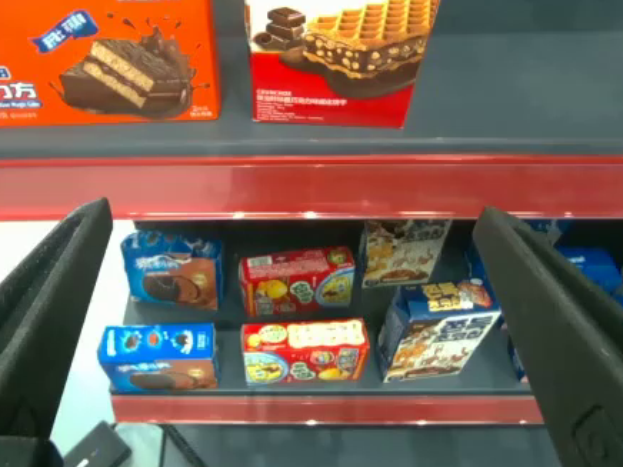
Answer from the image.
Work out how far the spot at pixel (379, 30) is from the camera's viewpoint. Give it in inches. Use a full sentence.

From the viewpoint of this photo, the spot at pixel (379, 30) is 9.8 inches away.

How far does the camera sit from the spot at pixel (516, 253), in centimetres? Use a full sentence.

Looking through the camera, the spot at pixel (516, 253) is about 11.2 centimetres away.

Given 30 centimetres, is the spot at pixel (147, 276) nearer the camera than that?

Nope

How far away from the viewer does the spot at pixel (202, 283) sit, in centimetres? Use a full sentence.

The depth of the spot at pixel (202, 283) is 59.8 centimetres.

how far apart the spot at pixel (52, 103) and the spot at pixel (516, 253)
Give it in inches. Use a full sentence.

The distance from the spot at pixel (52, 103) to the spot at pixel (516, 253) is 10.4 inches.

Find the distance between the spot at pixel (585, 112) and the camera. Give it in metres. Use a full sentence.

Looking through the camera, the spot at pixel (585, 112) is about 0.322 metres away.

